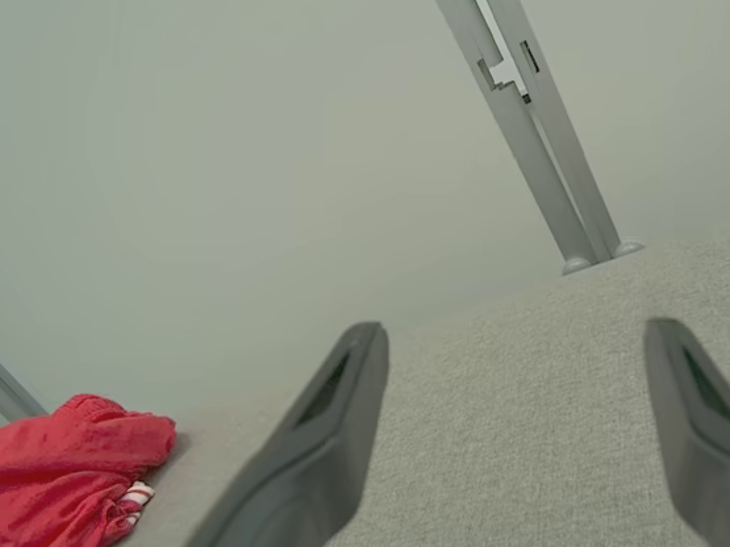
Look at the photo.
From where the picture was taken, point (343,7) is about 729 millimetres away.
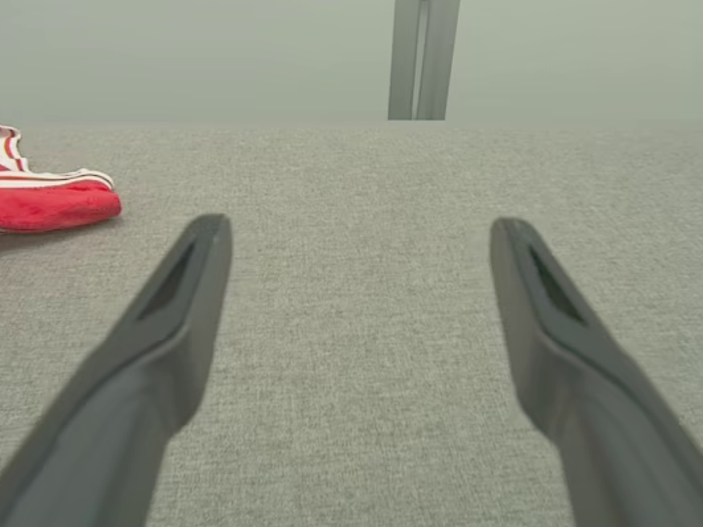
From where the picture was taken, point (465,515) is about 231 millimetres away.
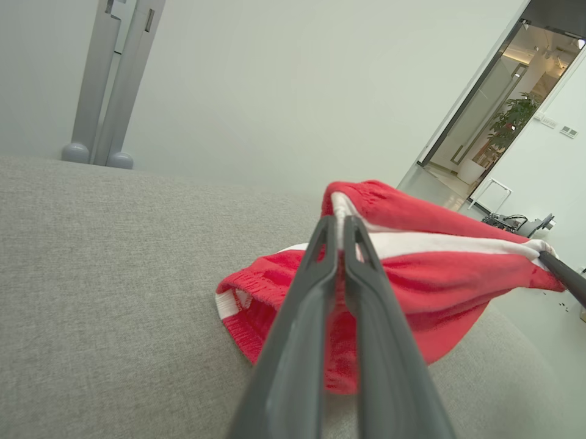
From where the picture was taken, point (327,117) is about 776 millimetres away.
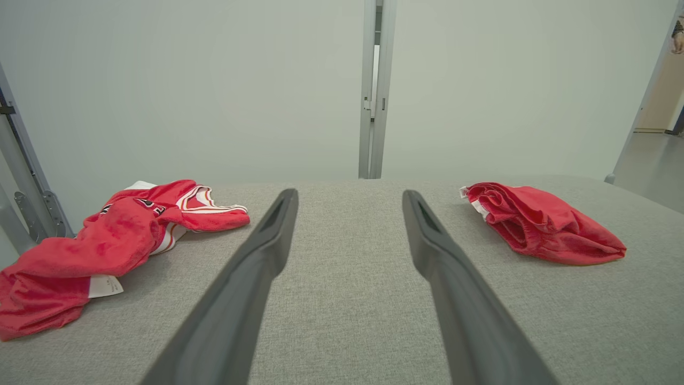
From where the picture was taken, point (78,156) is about 742 millimetres away.
